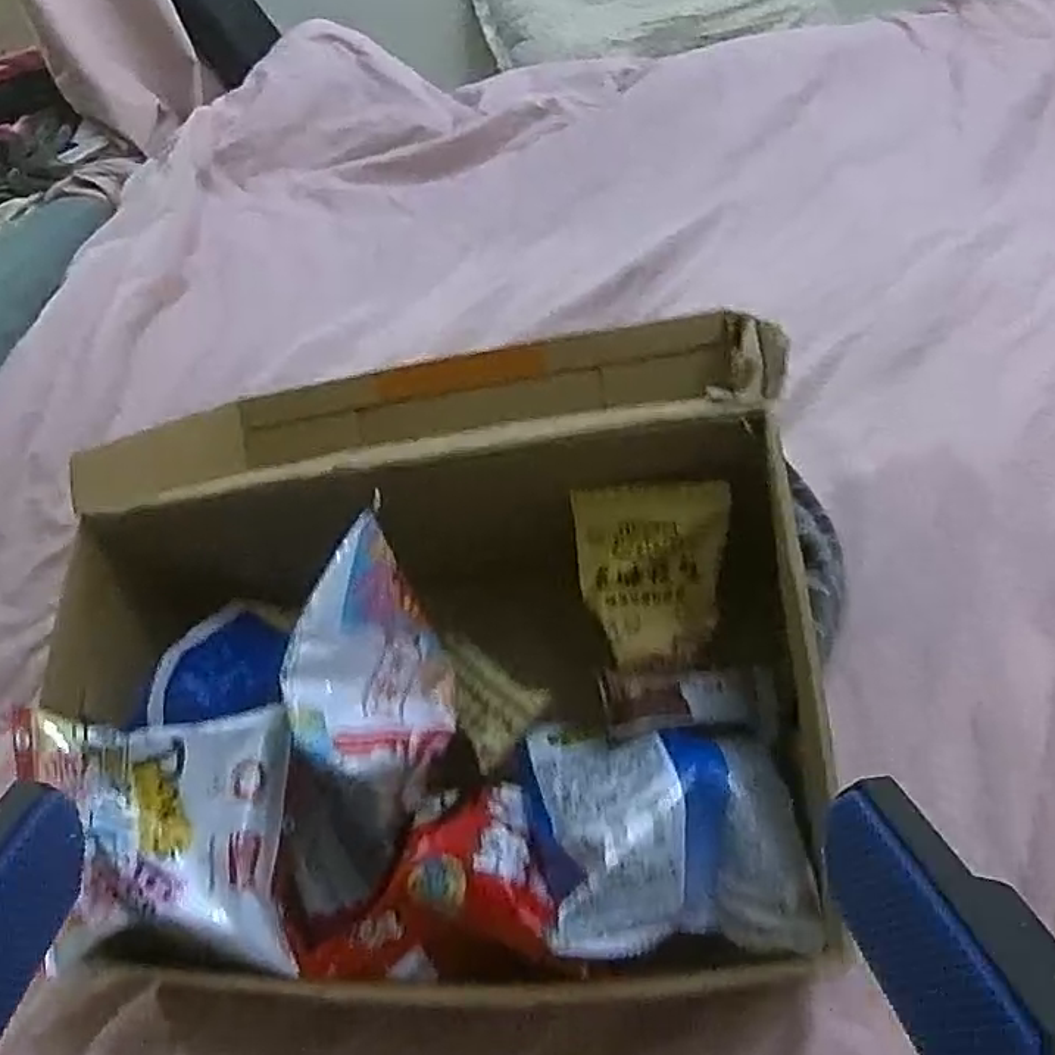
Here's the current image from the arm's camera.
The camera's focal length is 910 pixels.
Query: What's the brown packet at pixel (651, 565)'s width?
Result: roughly 5.3 centimetres
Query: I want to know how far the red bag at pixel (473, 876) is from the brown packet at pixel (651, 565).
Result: Close to 12.7 centimetres.
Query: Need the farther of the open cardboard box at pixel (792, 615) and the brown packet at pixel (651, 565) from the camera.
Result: The brown packet is further away.
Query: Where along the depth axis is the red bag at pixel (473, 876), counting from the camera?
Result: It's about 26.9 centimetres away.
